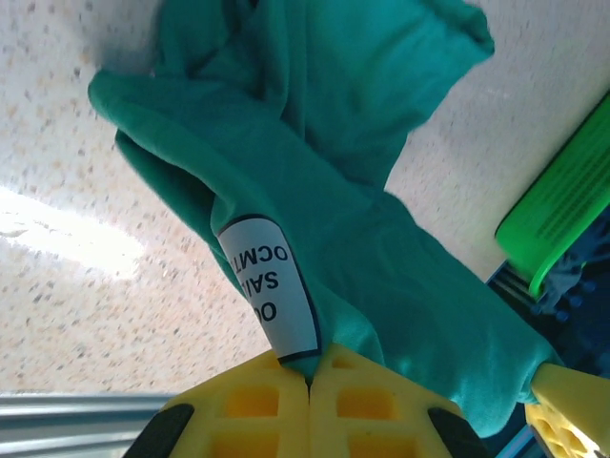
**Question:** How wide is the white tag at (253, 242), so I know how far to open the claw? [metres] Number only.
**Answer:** 0.012

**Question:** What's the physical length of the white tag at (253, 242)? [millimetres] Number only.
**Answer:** 33

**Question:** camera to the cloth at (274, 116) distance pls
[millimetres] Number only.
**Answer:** 190

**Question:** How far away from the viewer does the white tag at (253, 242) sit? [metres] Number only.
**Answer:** 0.081

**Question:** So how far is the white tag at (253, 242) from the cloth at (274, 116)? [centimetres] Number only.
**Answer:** 12.4

